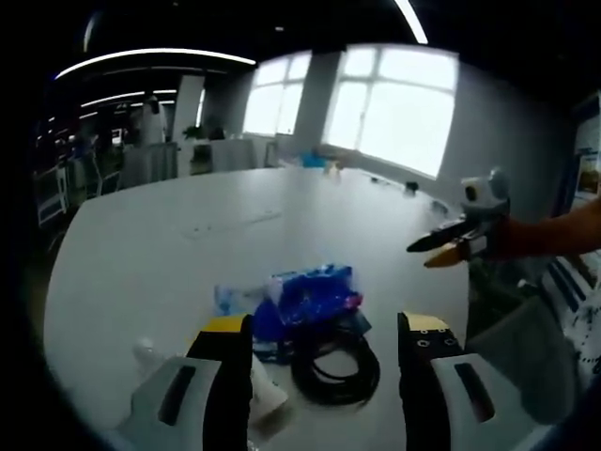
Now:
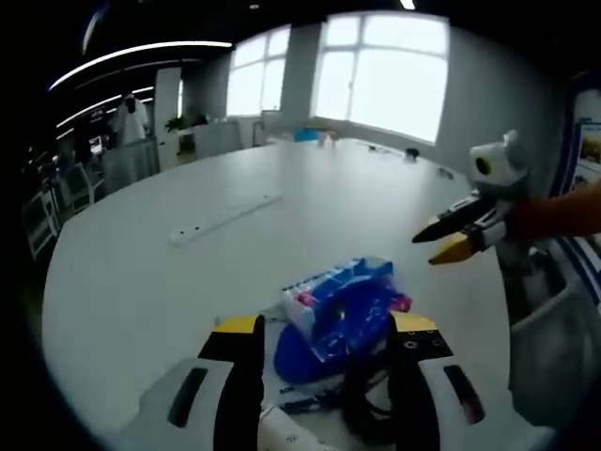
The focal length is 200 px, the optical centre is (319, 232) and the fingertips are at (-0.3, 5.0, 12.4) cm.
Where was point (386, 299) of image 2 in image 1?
[343, 293]
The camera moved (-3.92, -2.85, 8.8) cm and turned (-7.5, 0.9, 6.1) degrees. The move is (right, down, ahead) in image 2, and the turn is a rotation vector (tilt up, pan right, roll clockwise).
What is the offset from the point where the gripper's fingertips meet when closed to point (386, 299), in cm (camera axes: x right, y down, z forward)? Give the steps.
Match in image 1: (343, 293)
Lens distortion: too large to triangulate
Estimated depth ≈ 22.2 cm
Right of the camera ≈ 8.0 cm
Down from the camera ≈ 8.0 cm
Offset = (right, down, depth) − fingertips = (8.0, 8.0, 22.2) − (-0.3, 5.0, 12.4) = (8.3, 3.0, 9.8) cm
Between the fingers? no
